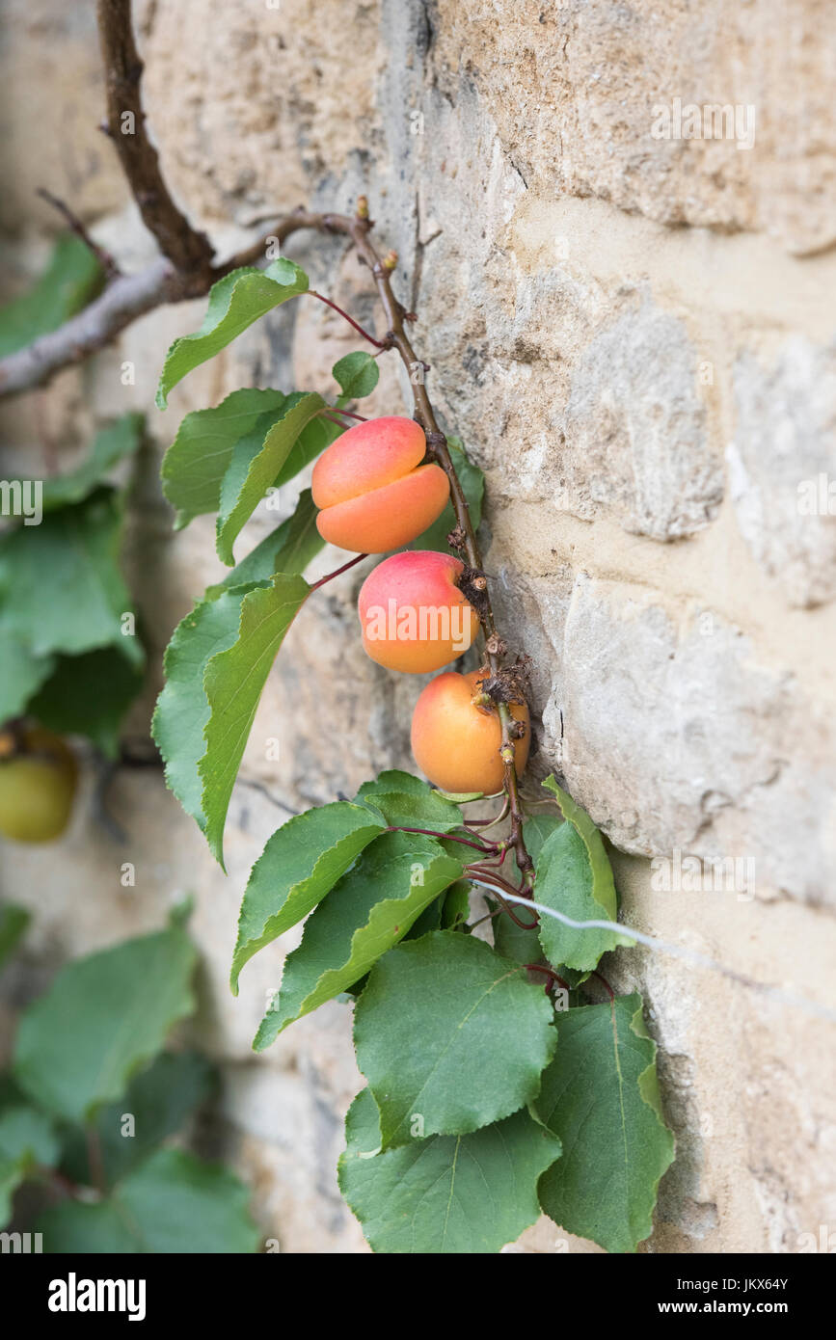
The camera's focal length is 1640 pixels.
Lengthwise, the cluster of apricots seen at column 415, row 595 comes in at around 12 centimetres.
At its longest, the green leaf seen at column 243, row 691 measures roughly 9 centimetres.
The width across the apricot seen at column 378, row 487 works out to 4 centimetres.
The distance from the camera to the apricot seen at column 378, row 487 is 51 centimetres.
